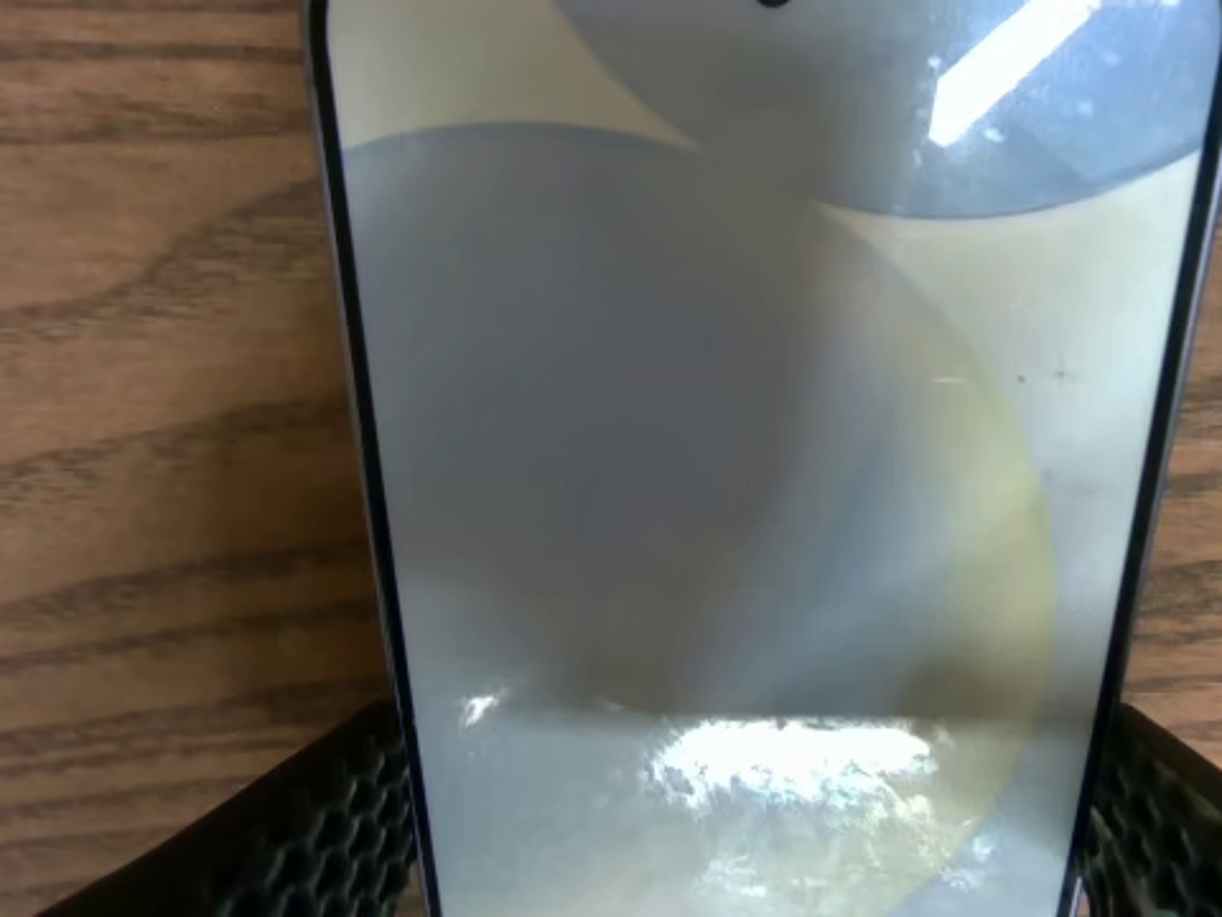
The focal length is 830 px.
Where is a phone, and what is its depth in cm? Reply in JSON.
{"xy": [772, 245], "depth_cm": 6.0}
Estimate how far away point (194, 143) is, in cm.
7.5
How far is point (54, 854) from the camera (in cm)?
10.3
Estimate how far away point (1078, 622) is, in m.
0.07
